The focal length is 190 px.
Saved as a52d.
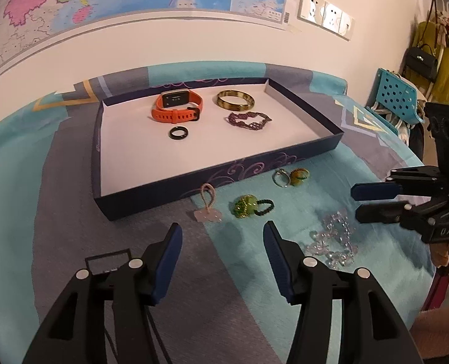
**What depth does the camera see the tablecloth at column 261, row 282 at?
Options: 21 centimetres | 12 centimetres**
12 centimetres

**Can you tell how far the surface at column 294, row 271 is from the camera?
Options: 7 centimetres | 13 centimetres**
7 centimetres

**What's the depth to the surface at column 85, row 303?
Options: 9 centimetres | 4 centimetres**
4 centimetres

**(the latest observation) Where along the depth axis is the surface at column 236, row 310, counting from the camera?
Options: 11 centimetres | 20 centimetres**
11 centimetres

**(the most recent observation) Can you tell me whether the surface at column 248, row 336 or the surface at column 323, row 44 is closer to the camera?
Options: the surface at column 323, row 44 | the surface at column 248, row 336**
the surface at column 248, row 336

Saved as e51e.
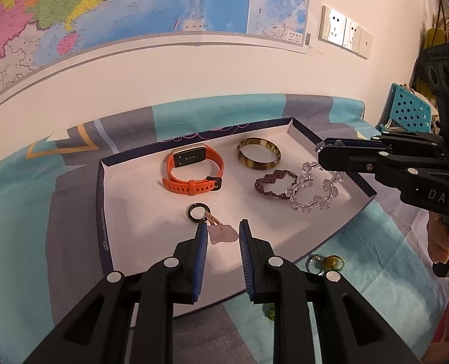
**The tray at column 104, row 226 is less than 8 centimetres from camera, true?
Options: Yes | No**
No

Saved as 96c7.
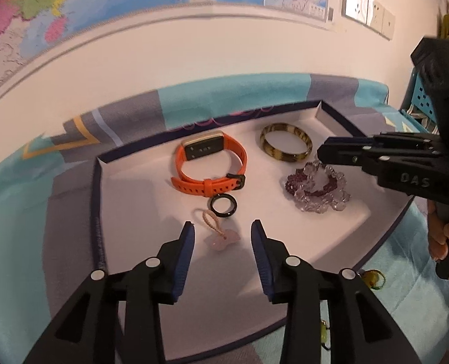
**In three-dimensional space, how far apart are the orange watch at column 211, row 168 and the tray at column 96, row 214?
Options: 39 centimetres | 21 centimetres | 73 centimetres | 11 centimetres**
11 centimetres

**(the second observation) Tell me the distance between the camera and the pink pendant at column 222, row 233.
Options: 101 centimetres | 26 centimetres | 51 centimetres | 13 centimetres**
13 centimetres

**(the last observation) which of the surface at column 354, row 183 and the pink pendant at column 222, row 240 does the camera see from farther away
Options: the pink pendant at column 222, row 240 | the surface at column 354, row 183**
the surface at column 354, row 183

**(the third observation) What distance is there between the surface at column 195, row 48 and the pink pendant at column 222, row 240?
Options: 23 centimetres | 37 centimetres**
23 centimetres

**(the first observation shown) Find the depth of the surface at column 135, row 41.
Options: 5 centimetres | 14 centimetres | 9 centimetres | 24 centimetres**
24 centimetres

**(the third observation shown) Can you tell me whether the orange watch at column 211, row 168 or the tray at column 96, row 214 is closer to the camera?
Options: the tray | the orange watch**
the tray

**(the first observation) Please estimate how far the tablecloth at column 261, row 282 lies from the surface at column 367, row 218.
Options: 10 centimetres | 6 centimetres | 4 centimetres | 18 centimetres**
10 centimetres

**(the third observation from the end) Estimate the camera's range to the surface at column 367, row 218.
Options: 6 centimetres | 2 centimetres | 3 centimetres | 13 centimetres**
13 centimetres

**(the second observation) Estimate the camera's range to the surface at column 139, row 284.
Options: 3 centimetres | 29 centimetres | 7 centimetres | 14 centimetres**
7 centimetres

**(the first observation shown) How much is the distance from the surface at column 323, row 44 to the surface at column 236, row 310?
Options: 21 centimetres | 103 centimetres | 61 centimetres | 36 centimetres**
61 centimetres

